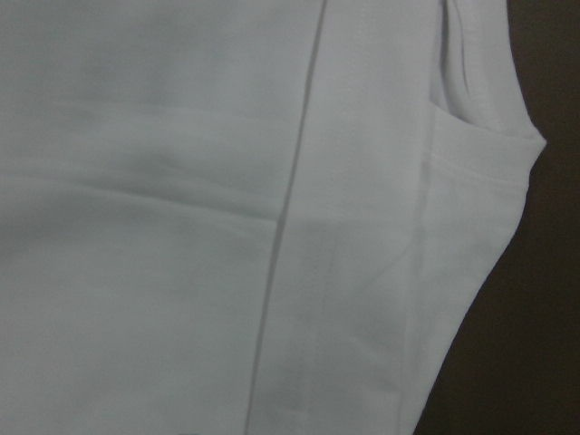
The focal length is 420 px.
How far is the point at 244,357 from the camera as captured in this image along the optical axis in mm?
165

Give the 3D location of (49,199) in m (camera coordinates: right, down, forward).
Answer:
(-0.091, -0.006, 0.157)

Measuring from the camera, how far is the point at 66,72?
6.37 inches

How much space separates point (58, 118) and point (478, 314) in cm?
19.4

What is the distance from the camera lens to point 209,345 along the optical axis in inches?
6.41

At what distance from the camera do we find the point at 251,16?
0.178 metres

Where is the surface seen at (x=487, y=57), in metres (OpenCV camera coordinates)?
(0.092, -0.075, 0.197)

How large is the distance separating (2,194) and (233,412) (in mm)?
119

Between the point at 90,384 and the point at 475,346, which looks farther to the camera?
the point at 475,346

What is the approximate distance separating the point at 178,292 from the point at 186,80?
0.279 feet

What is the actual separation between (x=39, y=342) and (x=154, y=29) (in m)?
0.128

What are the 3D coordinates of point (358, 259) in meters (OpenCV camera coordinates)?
(0.028, 0.018, 0.177)

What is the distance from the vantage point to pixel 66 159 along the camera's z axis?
0.522 feet

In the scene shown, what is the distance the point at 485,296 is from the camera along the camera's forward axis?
0.190 metres

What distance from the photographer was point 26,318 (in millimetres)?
153

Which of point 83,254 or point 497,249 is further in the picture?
point 497,249

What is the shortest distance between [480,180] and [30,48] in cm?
19.5

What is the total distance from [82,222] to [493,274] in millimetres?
176

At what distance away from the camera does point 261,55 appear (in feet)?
0.580

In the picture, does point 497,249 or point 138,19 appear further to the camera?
point 497,249

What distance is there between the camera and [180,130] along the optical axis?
0.168 meters
